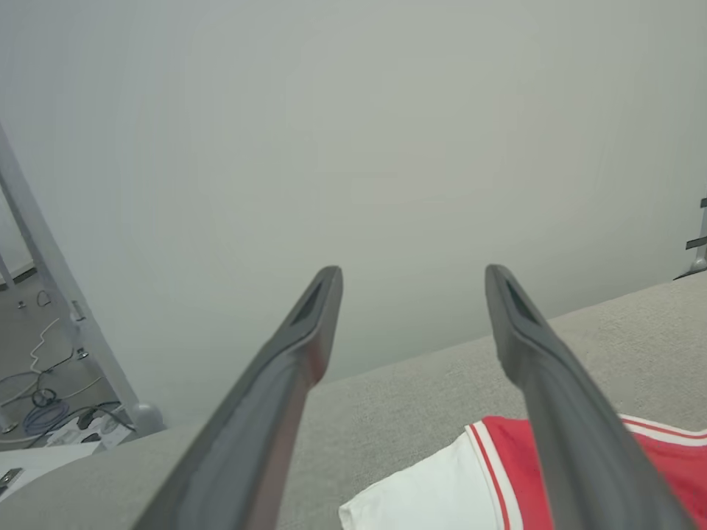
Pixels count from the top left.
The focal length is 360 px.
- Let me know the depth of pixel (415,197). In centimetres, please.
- 58.7 cm
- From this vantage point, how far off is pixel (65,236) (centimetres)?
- 55.5 cm
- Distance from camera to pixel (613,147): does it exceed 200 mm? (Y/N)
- Y
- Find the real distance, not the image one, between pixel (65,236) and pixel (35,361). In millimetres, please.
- 1281 mm
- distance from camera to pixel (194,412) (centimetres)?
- 68.8 cm
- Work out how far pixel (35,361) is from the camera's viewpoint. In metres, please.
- 1.472 m
